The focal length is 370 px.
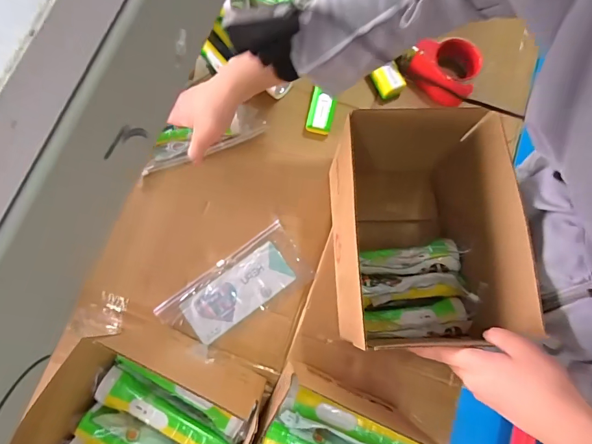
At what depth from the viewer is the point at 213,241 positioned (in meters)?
0.609

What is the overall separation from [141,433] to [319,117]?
0.497 meters

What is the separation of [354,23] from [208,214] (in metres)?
0.374

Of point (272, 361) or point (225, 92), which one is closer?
point (225, 92)

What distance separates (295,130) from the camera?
0.632 meters

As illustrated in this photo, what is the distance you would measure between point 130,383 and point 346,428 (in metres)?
0.254

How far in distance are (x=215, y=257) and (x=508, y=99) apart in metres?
0.665

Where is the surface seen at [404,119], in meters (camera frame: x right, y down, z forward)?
(0.130, -0.123, 0.443)

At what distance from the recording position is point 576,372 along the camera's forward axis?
1.315ft

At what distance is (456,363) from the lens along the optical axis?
0.376 m

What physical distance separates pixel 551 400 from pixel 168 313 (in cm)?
47.3

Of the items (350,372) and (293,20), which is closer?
(293,20)

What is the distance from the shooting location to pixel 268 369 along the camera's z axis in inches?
21.62

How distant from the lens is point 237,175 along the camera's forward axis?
0.623 meters

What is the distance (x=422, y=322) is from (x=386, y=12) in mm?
385

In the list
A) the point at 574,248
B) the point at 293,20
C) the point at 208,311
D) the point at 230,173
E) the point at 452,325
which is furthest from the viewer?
the point at 230,173

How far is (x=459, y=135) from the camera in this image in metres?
0.495

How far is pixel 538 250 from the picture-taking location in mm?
407

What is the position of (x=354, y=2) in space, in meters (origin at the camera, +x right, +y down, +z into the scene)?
(0.053, -0.199, 0.336)

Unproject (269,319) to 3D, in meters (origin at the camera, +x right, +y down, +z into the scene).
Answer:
(-0.041, 0.148, 0.566)

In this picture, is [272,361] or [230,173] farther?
[230,173]

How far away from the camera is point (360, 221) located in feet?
1.930

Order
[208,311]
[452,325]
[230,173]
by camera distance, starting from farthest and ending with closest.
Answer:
[230,173] > [208,311] > [452,325]
